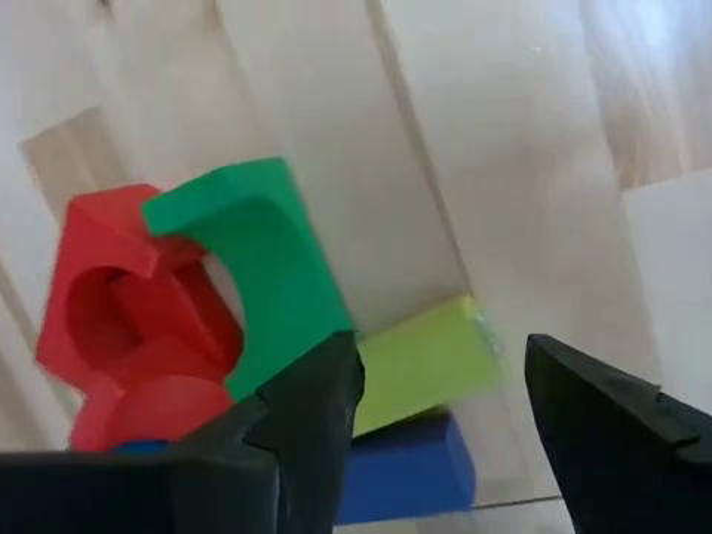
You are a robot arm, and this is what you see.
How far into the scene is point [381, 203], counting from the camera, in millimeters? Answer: 136 mm.
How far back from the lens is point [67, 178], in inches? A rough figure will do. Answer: 7 in.
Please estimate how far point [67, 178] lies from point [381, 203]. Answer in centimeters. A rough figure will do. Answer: 11 cm.
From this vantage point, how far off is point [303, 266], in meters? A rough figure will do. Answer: 0.13 m.
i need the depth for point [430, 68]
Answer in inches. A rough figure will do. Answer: 5 in.
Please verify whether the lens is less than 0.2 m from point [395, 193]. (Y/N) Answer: Y.
